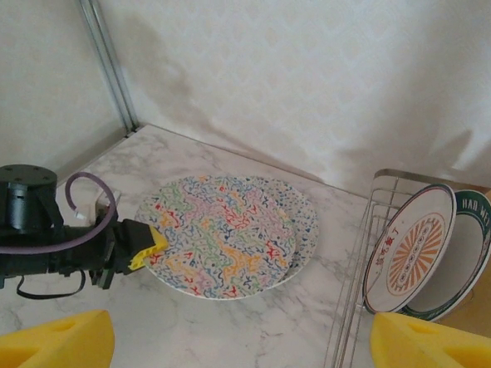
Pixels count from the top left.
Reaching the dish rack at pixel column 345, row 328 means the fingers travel 0.140 metres right, 0.267 metres down and 0.261 metres forward.
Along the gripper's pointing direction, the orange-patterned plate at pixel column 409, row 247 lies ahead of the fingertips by 0.282 metres.
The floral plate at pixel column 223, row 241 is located 0.422 metres from the end effector's fingertips.
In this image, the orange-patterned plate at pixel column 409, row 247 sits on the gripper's right.
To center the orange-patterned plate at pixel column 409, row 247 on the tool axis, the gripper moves 0.212 metres right and 0.152 metres down.
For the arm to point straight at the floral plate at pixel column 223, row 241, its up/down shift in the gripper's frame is 0.198 metres down.
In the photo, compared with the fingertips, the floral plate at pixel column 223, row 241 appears higher.
